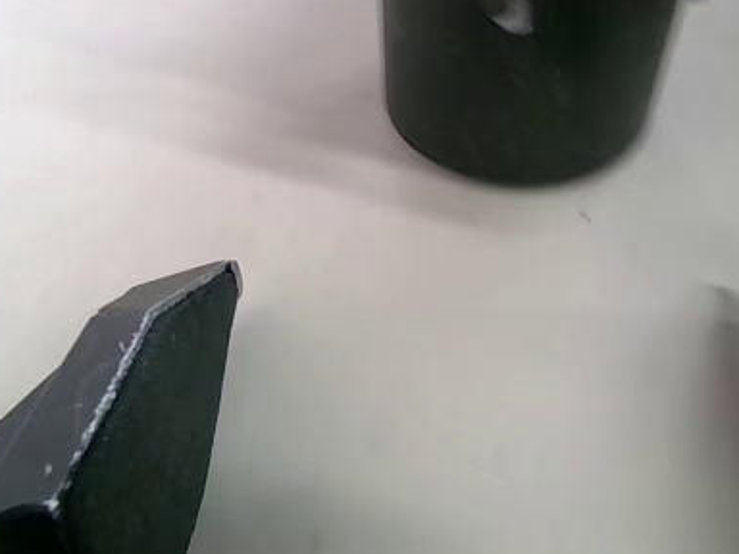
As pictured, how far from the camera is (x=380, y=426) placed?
0.09 m

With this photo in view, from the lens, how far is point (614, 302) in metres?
0.10

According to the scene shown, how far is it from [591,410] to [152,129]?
8.3 centimetres

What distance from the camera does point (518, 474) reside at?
88 millimetres

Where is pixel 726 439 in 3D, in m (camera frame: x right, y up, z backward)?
(0.043, -0.020, -0.089)

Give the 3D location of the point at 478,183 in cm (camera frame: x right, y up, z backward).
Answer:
(1.7, 1.5, -11.7)

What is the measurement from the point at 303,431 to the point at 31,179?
0.06 m

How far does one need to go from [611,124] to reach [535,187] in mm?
15

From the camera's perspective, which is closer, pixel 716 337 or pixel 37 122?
pixel 716 337

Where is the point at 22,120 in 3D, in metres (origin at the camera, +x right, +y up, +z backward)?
(-0.058, 0.026, -0.131)

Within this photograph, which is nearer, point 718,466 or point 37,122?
point 718,466

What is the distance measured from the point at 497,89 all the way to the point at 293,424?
0.05 meters

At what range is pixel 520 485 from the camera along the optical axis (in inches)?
3.45

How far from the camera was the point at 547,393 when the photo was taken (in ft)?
0.31

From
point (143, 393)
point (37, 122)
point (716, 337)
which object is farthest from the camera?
point (37, 122)

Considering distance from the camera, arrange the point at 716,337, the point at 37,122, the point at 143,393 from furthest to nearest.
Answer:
the point at 37,122 → the point at 716,337 → the point at 143,393

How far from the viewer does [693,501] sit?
8.4 cm

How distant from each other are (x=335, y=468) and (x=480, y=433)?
1.8 cm

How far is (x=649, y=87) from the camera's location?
4.52 inches

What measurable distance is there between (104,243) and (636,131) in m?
0.08

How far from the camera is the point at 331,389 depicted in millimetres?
97

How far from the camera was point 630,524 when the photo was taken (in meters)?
0.08

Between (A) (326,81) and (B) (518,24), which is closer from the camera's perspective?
(B) (518,24)
